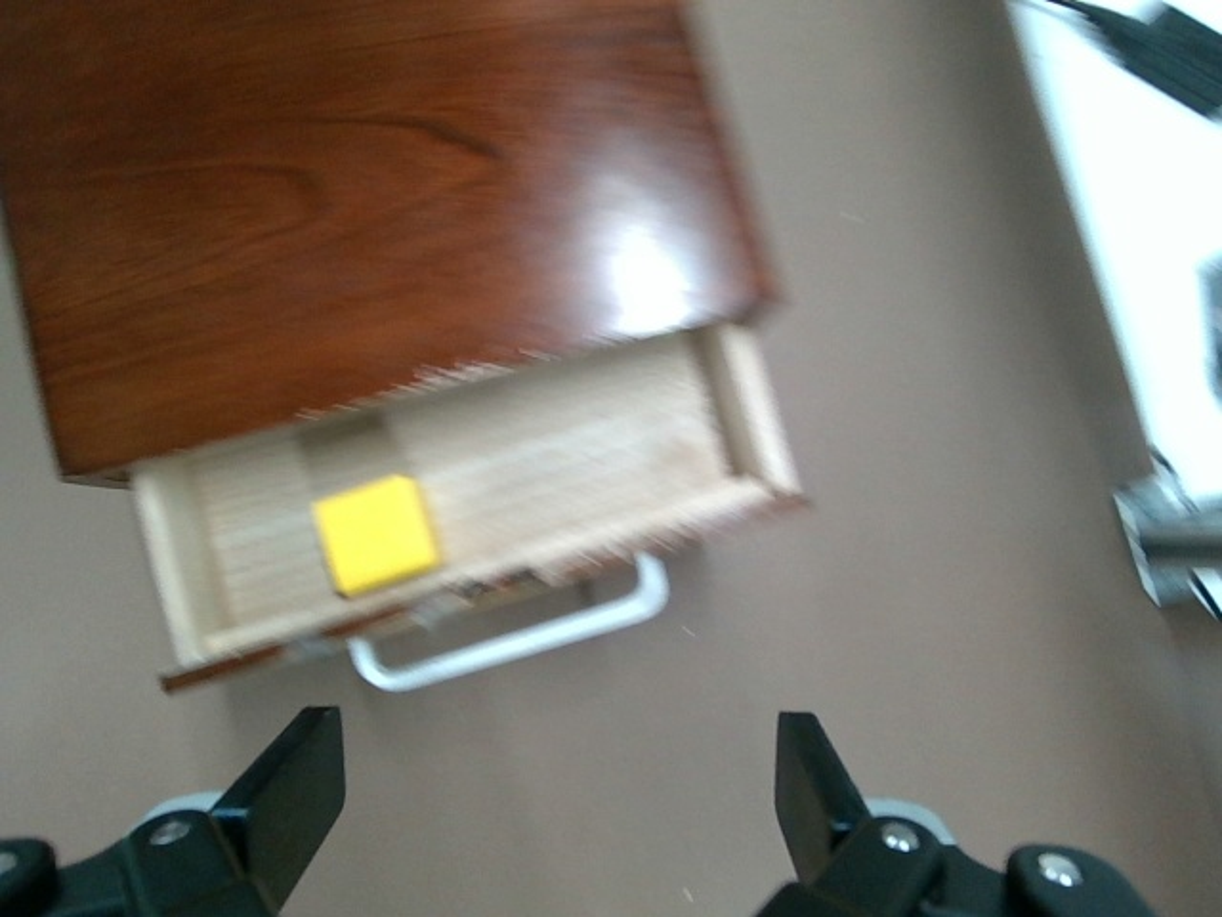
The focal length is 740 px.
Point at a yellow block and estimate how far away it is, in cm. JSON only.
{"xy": [375, 533], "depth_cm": 37.5}
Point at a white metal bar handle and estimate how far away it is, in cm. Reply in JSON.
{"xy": [642, 602], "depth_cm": 41.6}
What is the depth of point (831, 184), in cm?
60.2
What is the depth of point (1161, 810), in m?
0.567
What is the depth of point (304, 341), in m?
0.349
